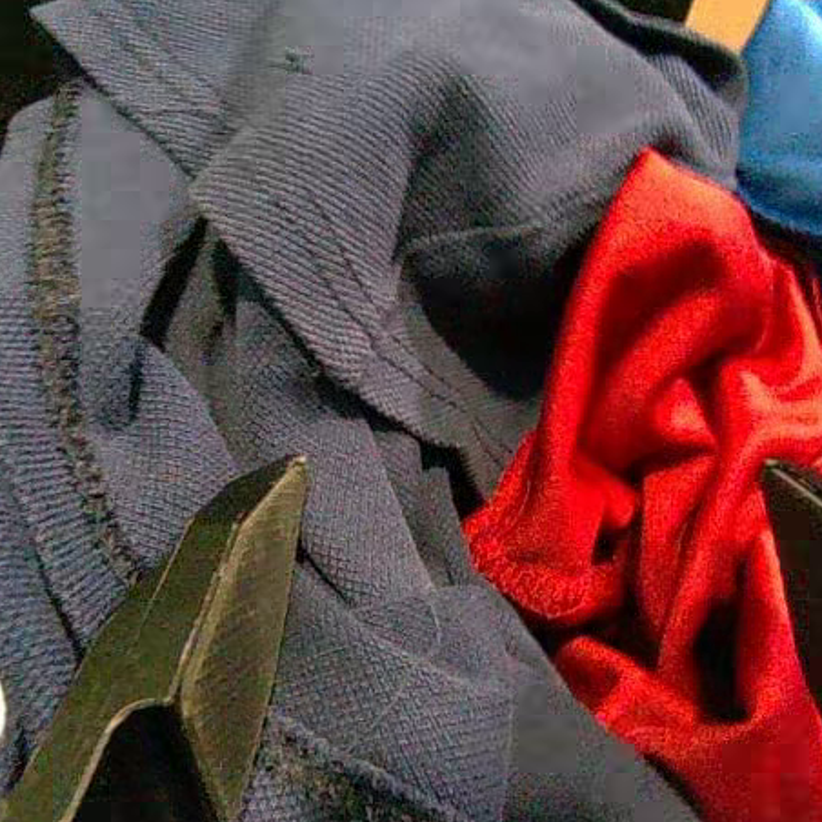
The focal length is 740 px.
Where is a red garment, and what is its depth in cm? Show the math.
Location: (671, 433)
Opposite edges: (657, 760), (714, 184)
Apparent span = sqrt((714 - 657)^2 + (760 - 184)^2) = 579 px
Physical span ≈ 9.7 cm
Depth = focal length * physical span / apparent span = 740 * 9.7 / 579 = 12.4 cm
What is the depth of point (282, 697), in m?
0.09
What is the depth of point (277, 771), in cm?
8.6
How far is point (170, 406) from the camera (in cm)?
10.4
